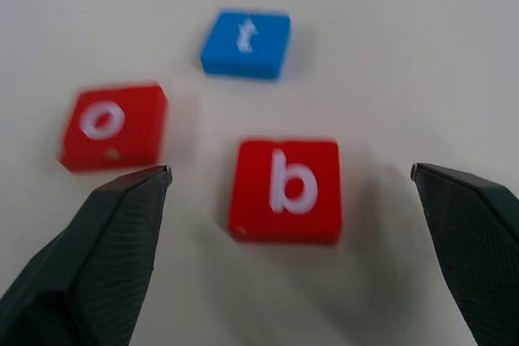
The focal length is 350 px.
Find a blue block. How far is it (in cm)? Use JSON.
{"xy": [246, 46], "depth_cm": 14.1}
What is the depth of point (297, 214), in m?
0.102
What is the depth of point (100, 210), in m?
0.068
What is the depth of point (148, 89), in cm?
13.1
